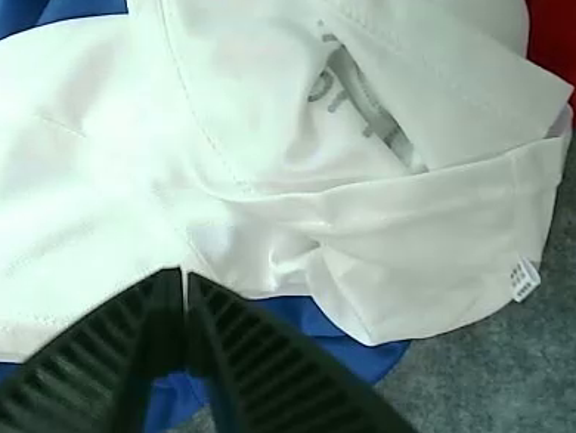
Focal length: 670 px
Along the optical axis, what's the offset from the surface at x=545, y=183 to the surface at x=467, y=404?
Something like 5.7 centimeters.
I need to know if the surface at x=433, y=102 is closer than 10 centimeters to the camera. Answer yes or no.
No
Checking: how far is the white shirt @ x=310, y=40 from my camera right now?
Somewhere near 21.3 centimeters.
Of the two, the surface at x=445, y=166 and the surface at x=74, y=215, which one is farther back?
the surface at x=74, y=215
Let me know the depth of the surface at x=417, y=225.
The camera is 21.9 centimeters from the surface at x=417, y=225.
